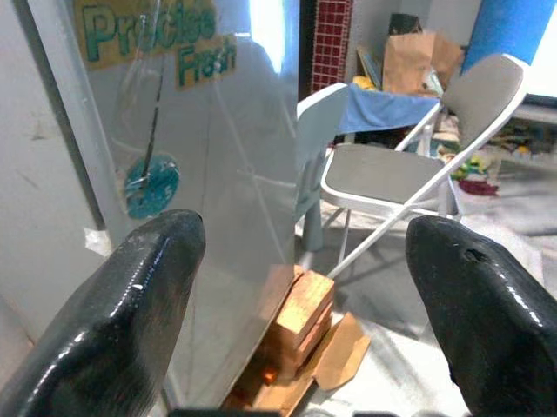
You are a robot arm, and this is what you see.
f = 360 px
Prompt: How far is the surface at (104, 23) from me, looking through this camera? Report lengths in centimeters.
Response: 28.1 centimeters

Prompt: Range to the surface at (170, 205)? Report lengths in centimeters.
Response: 39.9 centimeters

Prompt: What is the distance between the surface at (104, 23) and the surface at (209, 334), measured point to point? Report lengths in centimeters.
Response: 44.7 centimeters

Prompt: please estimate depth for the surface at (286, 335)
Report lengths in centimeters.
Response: 82.3 centimeters

